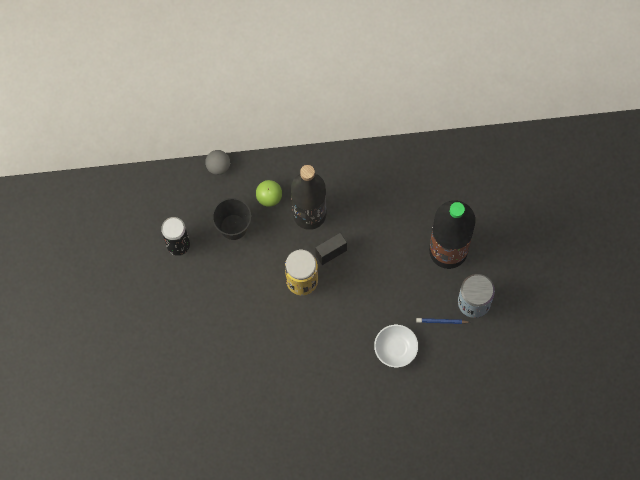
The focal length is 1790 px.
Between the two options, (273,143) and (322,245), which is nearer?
(322,245)

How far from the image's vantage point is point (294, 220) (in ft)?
13.38

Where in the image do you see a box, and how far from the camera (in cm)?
(331, 248), 398.7 cm

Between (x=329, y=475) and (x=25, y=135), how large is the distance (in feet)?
5.32

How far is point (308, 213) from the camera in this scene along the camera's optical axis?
3.95 m

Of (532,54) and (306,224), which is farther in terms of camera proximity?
(532,54)

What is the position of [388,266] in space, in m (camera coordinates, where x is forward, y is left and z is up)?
(4.044, -0.155, -0.060)

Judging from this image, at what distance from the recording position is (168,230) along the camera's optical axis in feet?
12.90

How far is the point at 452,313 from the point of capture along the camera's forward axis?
4.01 metres

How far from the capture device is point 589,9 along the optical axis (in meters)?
5.12

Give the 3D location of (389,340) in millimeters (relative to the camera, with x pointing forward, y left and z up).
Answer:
(3992, -155, -224)

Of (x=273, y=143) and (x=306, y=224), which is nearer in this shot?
(x=306, y=224)

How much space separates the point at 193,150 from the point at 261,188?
3.292 feet

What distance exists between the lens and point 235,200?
4012 mm

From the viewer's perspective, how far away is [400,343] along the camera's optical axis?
13.088 feet

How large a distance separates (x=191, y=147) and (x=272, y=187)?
3.334 feet

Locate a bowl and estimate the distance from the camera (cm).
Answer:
(396, 346), 398.8 cm

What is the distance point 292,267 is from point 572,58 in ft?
5.01

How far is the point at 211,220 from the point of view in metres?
4.08
